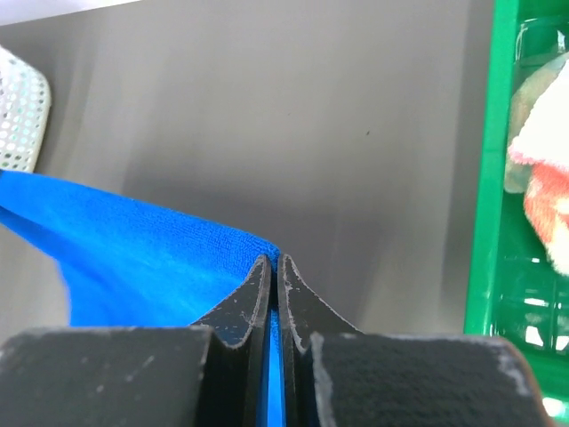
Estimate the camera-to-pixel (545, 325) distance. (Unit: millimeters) 203
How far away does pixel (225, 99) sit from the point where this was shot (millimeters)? 332
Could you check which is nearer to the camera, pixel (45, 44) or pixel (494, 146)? pixel (494, 146)
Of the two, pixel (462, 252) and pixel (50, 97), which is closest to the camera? pixel (462, 252)
